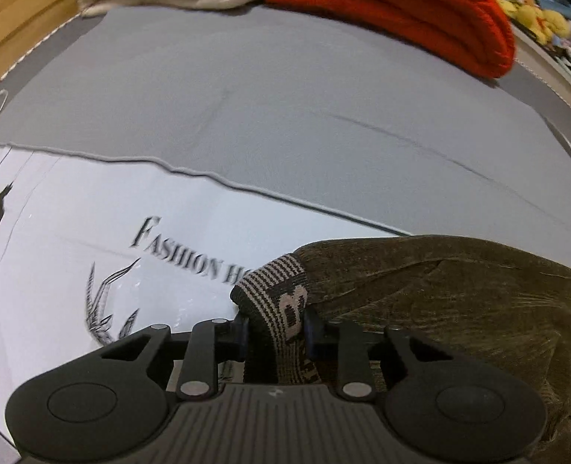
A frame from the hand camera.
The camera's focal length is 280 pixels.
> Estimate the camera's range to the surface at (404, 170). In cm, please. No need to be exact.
About 29 cm
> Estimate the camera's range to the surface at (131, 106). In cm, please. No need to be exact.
About 30 cm
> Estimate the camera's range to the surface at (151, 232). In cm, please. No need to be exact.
About 22 cm
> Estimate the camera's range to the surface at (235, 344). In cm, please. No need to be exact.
About 9 cm
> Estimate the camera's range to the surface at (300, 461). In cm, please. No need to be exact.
About 4 cm
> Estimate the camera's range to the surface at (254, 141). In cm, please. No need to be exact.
About 28 cm
